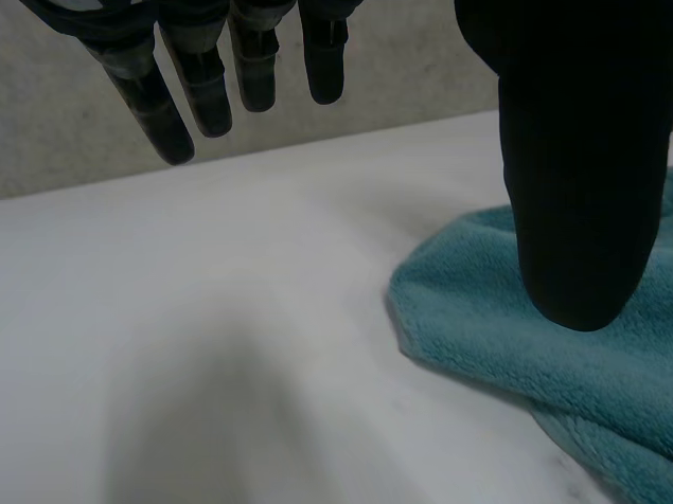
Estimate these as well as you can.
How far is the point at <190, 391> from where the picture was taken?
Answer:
0.270 metres
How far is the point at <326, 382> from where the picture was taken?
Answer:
0.270 metres
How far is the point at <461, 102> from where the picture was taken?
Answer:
0.904 metres
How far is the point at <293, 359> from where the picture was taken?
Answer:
0.291 metres
